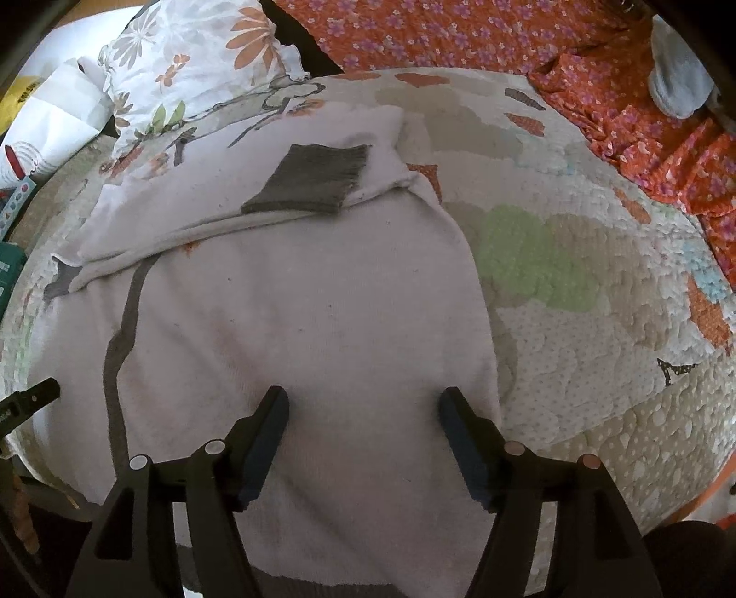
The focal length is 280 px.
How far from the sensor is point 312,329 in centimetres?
13.7

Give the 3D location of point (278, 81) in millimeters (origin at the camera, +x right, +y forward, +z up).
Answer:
(-150, 354, 415)

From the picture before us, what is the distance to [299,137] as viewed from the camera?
21.3 centimetres

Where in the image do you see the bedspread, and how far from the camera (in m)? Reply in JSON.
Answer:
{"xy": [598, 322], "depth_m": 0.129}

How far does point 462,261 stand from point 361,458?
0.11 meters

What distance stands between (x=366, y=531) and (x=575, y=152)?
41.6 centimetres

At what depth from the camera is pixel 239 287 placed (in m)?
0.15

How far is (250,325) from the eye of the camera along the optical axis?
0.14 m

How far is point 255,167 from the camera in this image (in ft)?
0.65

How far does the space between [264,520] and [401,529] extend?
5.8cm

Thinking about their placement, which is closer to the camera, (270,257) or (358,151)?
(270,257)

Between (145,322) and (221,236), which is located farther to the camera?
(221,236)

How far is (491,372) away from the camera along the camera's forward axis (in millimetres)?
118

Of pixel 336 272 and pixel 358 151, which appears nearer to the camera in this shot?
pixel 336 272

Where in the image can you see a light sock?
(676, 77)

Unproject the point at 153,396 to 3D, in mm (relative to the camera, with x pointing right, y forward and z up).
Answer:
(-116, 121, -45)

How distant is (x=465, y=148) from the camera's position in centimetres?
22.7

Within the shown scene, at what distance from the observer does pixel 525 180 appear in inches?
7.94

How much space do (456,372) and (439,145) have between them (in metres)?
0.22

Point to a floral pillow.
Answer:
(183,69)
